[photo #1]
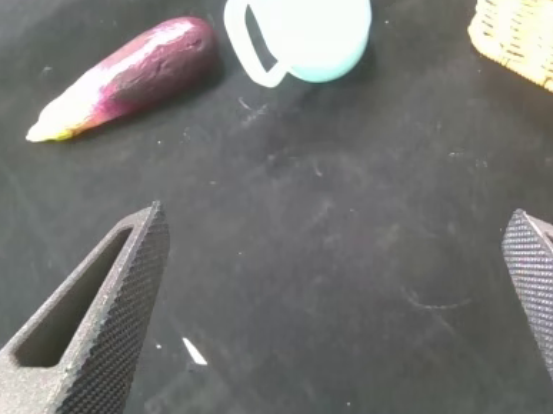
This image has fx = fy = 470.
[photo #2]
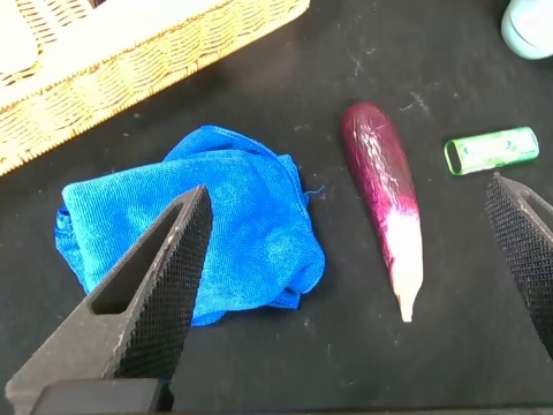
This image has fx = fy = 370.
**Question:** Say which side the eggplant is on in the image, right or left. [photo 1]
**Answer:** Left

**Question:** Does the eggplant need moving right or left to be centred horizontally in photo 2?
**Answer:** Left

